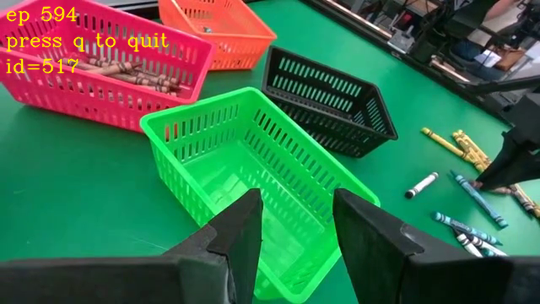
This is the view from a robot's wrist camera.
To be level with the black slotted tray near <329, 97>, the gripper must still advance 0.299 m.
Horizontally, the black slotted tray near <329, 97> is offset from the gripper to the right.
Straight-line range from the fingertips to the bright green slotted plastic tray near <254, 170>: 0.167 m.
